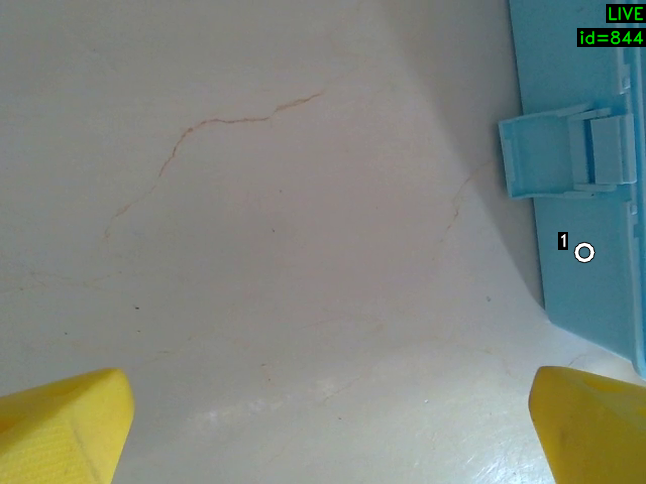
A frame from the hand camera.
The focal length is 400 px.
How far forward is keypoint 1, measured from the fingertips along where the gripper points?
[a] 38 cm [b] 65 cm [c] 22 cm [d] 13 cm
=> [d] 13 cm
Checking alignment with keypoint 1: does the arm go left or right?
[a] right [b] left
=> [a] right
